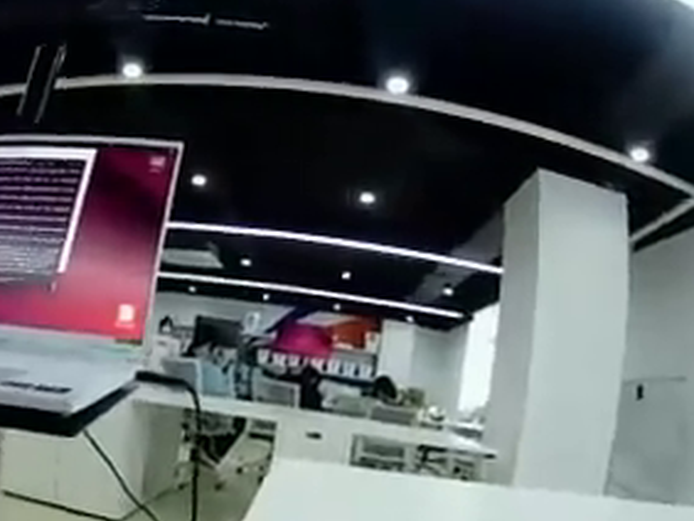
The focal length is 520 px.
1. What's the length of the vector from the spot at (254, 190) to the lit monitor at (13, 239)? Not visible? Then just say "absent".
14ft
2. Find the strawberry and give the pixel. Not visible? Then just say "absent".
absent
